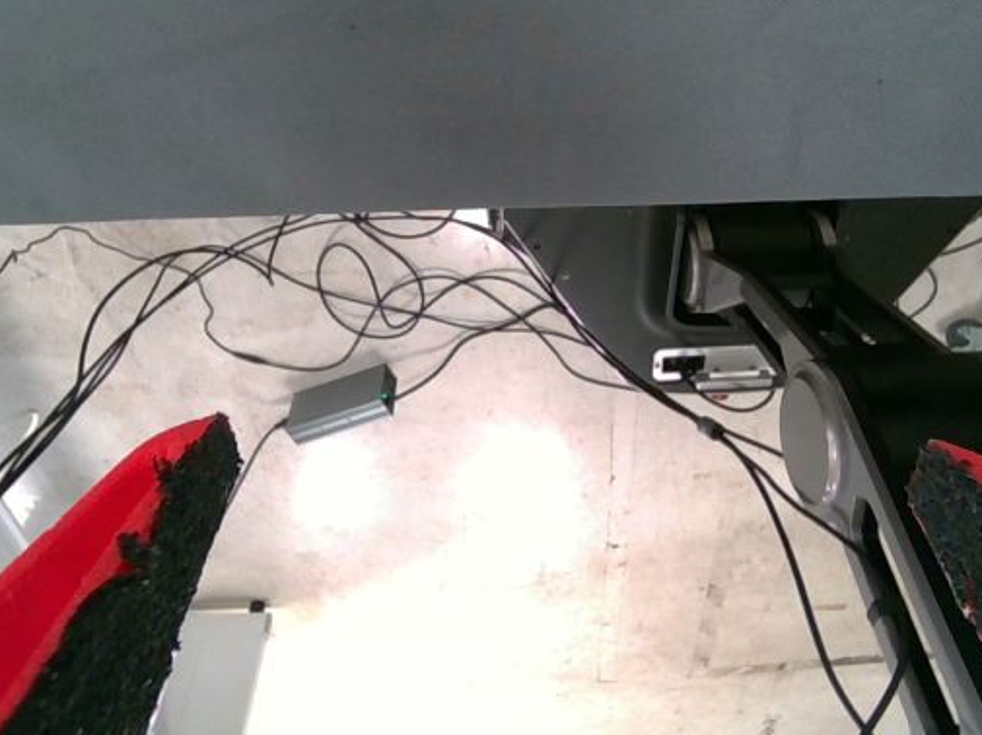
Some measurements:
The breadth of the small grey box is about 0.09 meters.
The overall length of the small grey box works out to 0.22 meters.
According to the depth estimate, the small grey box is 1.42 meters from the camera.
